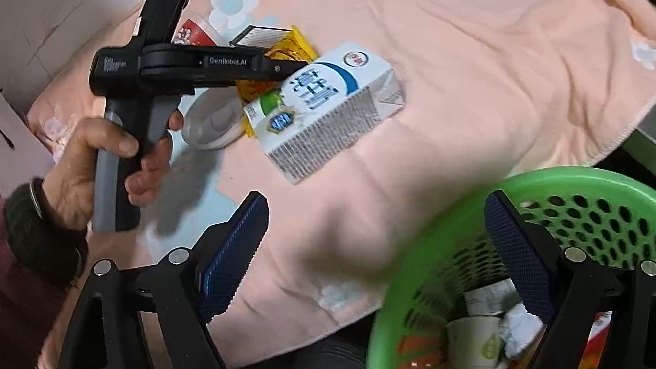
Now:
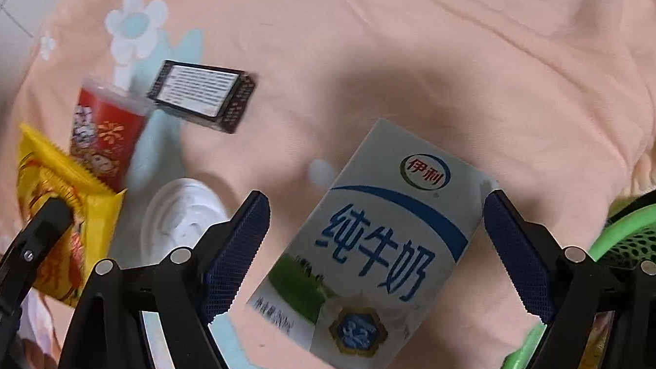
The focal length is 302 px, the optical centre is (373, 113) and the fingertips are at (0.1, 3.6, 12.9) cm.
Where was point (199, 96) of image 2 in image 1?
[265, 41]
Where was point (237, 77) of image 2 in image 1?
[292, 32]
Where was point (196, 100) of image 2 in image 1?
[263, 43]
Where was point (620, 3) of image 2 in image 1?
[563, 14]
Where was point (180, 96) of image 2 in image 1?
[253, 41]
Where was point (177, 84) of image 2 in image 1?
[253, 37]
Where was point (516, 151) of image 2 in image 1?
[434, 82]
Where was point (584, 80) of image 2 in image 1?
[502, 48]
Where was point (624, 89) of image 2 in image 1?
[539, 56]
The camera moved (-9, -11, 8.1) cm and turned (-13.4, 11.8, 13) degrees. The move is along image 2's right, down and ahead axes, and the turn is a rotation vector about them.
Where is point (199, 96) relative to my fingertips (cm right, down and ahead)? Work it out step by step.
Match in image 1: (265, 41)
Lens distortion: large, but it has little effect on this depth
With the camera's turn undone = (265, 41) rotated by (13.4, -11.8, -13) degrees = (149, -12)
Parallax in y = -12 − 96 = -108 px
Pixels from centre = -12 − 113 = -125 px
Depth = (focal length × move down − pixels from centre × move ahead) ÷ parallax = (302 × (-11) − (-125) × 8.1) ÷ (-108) = (-3322 − (-1012.5)) ÷ (-108) = -2309.5 ÷ (-108) = 21.4 cm
Right of the camera ≈ -14.0 cm
Down from the camera ≈ -1.4 cm
Offset = (right, down, depth) − fingertips = (-14.0, -1.4, 21.4) − (0.1, 3.6, 12.9) = (-14.1, -5.0, 8.5) cm
If I closed now, would that point be between the fingertips? no
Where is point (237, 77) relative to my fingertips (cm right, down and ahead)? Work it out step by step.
Match in image 1: (292, 32)
Lens distortion: small
With the camera's turn undone = (292, 32) rotated by (13.4, -11.8, -13) degrees = (180, -29)
Parallax in y = -29 − 77 = -106 px
Pixels from centre = -29 − 113 = -142 px
Depth = (focal length × move down − pixels from centre × move ahead) ÷ parallax = (302 × (-11) − (-142) × 8.1) ÷ (-106) = (-3322 − (-1150.2)) ÷ (-106) = -2171.8 ÷ (-106) = 20.5 cm
Right of the camera ≈ -10.0 cm
Down from the camera ≈ -2.6 cm
Offset = (right, down, depth) − fingertips = (-10.0, -2.6, 20.5) − (0.1, 3.6, 12.9) = (-10.1, -6.2, 7.6) cm
If I closed now, would that point be between the fingertips? no
